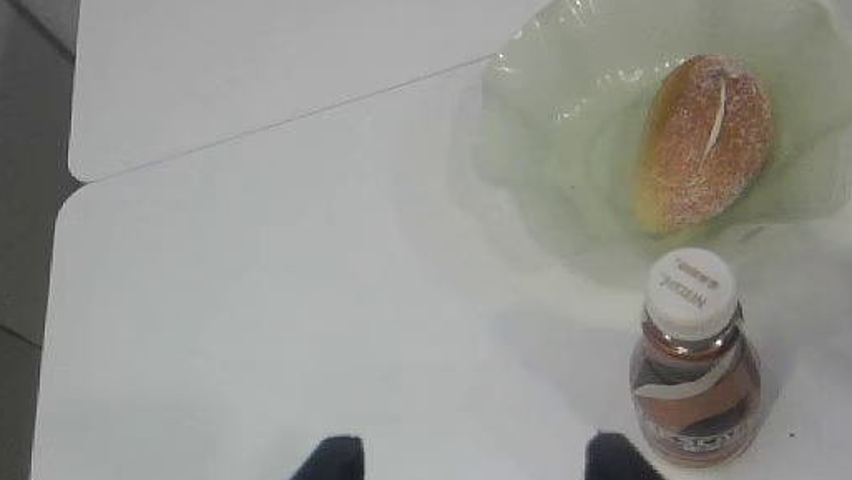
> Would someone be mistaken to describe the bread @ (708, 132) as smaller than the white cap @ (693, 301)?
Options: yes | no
yes
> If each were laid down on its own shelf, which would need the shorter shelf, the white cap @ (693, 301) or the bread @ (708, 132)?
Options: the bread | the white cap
the white cap
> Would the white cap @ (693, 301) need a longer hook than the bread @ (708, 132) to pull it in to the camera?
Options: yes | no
no
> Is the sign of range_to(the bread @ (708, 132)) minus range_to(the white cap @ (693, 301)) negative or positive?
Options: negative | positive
positive
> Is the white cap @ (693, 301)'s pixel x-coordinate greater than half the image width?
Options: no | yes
yes
